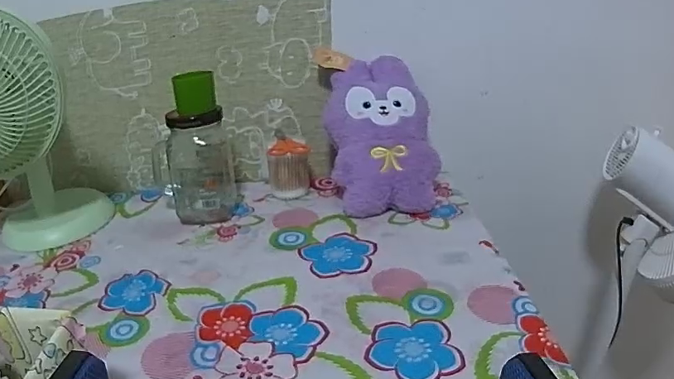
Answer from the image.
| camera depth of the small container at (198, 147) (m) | 0.608 |
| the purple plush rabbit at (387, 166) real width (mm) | 121 |
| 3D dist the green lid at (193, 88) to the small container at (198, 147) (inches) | 2.9 |
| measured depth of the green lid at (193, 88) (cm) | 58.8 |
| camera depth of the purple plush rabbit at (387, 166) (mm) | 614 |
